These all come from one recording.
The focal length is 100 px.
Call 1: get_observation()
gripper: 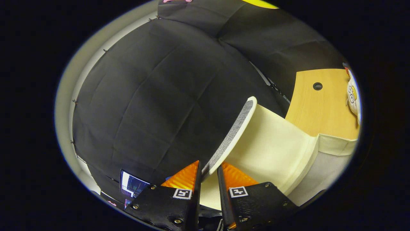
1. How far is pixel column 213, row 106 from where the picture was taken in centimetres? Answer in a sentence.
The range from the camera to pixel column 213, row 106 is 71.4cm.
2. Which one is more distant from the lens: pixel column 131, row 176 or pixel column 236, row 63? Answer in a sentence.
Comparing pixel column 131, row 176 with pixel column 236, row 63, the object at greater depth is pixel column 236, row 63.
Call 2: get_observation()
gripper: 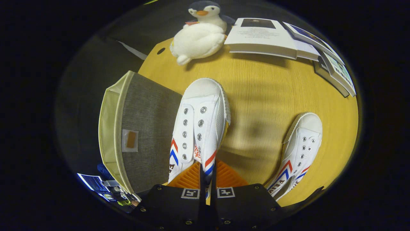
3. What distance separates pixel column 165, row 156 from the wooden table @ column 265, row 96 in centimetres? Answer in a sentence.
A string stretched from pixel column 165, row 156 to the wooden table @ column 265, row 96 would measure 27.8cm.
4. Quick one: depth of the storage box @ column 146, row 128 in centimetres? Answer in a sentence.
Along the camera's viewing axis, the storage box @ column 146, row 128 is 17.6cm out.
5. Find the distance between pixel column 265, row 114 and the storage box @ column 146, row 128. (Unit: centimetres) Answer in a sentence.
Measured point to point, pixel column 265, row 114 and the storage box @ column 146, row 128 are 24.1cm apart.
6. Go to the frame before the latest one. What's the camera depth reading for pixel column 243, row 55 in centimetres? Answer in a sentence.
The range from the camera to pixel column 243, row 55 is 68.5cm.
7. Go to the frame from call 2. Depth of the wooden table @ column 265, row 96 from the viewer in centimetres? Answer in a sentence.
The camera sees the wooden table @ column 265, row 96 at a depth of 20.4cm.
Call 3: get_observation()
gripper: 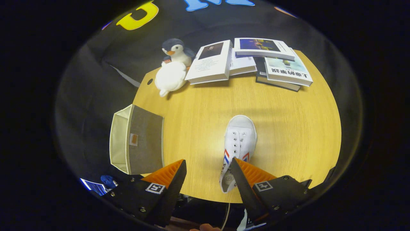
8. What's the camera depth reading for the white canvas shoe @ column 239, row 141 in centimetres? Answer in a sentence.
Judging by eye, the white canvas shoe @ column 239, row 141 is 24.6cm from the camera.
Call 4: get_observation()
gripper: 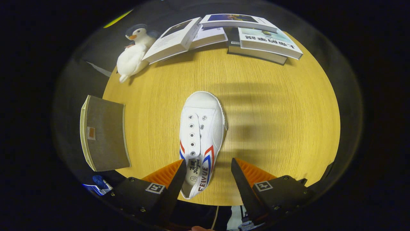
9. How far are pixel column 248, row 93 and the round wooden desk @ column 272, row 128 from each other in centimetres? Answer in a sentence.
Taking depth into account, pixel column 248, row 93 and the round wooden desk @ column 272, row 128 are 10.3cm apart.
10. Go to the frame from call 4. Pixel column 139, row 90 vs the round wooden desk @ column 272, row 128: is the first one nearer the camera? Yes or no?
No
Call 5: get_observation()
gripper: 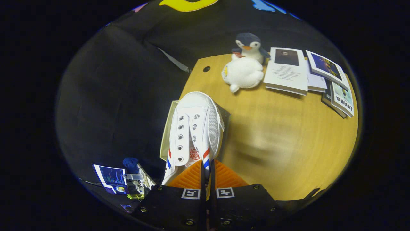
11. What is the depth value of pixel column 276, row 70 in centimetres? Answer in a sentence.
The range from the camera to pixel column 276, row 70 is 29.5cm.
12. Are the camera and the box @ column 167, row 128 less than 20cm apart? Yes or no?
No
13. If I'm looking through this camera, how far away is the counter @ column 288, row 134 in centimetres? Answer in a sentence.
The distance between the lens and the counter @ column 288, row 134 is 28.7cm.
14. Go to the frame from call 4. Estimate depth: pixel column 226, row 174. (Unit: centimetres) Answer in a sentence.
Measured from the camera, pixel column 226, row 174 is 20.4cm away.
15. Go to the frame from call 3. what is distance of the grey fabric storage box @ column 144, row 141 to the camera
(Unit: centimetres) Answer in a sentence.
From the lens, the grey fabric storage box @ column 144, row 141 is about 30.3cm away.
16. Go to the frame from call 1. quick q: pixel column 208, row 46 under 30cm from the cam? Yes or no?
No
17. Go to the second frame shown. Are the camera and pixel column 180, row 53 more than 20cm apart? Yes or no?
Yes
